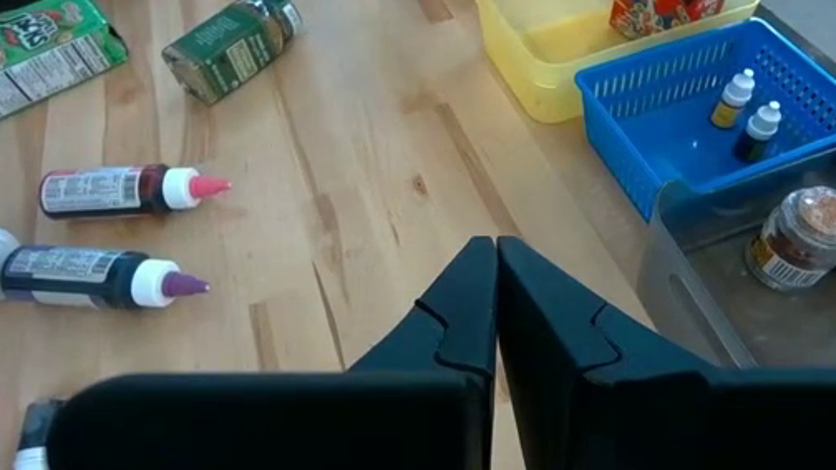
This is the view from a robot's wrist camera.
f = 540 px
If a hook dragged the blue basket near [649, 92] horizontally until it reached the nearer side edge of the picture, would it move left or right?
right

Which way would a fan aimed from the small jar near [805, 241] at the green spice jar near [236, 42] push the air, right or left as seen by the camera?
left

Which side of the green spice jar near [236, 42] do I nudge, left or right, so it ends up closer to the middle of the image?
left

